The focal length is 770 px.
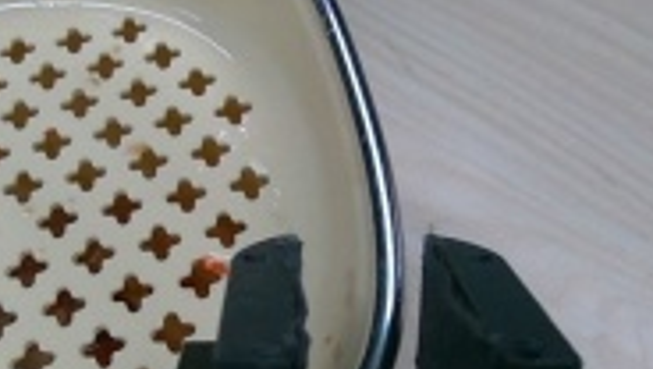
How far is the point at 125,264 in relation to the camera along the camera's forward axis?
6.43 inches

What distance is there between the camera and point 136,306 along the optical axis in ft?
0.524

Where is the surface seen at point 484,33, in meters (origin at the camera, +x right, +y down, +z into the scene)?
(0.062, -0.059, 0.312)

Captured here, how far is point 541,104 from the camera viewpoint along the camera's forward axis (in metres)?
0.293

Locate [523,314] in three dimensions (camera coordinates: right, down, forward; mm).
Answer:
(21, 14, 84)

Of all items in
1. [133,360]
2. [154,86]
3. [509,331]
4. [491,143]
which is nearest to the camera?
[509,331]

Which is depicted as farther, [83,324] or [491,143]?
[491,143]

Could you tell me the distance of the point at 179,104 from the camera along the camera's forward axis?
182 millimetres

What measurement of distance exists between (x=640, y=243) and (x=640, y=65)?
78 mm

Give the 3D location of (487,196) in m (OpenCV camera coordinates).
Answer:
(0.056, 0.005, 0.271)

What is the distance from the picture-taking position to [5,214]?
0.169 metres

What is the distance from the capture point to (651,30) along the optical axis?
31.2 cm

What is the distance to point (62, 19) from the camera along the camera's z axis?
0.197 m

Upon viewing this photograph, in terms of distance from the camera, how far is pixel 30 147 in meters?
0.177

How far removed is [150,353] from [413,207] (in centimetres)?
13.3

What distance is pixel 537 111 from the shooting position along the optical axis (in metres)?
0.291

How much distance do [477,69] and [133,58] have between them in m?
0.154

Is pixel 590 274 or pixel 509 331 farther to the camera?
pixel 590 274

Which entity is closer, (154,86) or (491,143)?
(154,86)

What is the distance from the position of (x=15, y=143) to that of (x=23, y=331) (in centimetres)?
4.6

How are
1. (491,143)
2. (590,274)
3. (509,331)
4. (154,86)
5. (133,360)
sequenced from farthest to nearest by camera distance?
(491,143)
(590,274)
(154,86)
(133,360)
(509,331)

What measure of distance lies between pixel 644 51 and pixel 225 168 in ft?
0.662

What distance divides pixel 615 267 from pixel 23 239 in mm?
185
